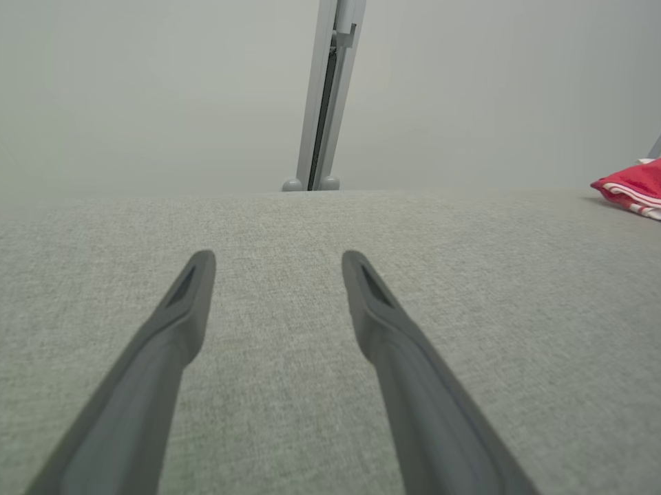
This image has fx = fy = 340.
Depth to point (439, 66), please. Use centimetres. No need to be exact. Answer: Approximately 63 centimetres.
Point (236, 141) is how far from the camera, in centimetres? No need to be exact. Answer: Approximately 56 centimetres.
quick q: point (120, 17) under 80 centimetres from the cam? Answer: Yes.
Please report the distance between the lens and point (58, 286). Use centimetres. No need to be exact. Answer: Approximately 15 centimetres.
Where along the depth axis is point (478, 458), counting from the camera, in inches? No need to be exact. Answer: Approximately 2 inches.
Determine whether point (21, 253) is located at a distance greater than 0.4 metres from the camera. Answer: No.
